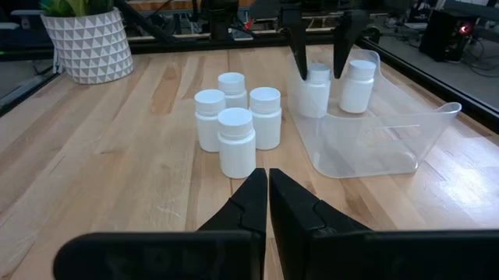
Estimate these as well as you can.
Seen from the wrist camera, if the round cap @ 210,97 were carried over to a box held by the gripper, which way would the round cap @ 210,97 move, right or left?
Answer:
right
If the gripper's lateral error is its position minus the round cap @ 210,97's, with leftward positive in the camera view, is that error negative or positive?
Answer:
negative
